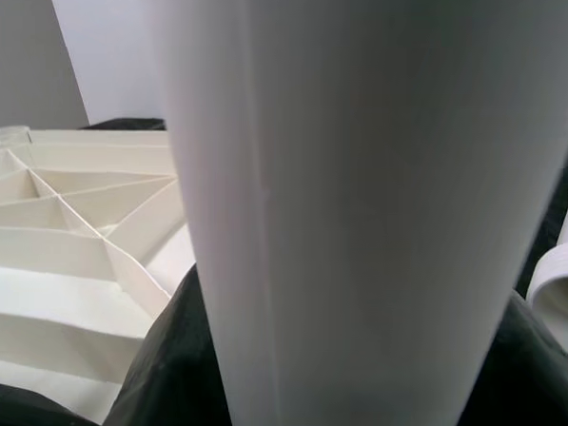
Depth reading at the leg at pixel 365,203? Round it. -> about 5 cm
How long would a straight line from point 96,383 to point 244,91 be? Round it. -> about 21 cm
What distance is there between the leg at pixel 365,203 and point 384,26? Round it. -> about 2 cm
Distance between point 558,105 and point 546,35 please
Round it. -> about 1 cm
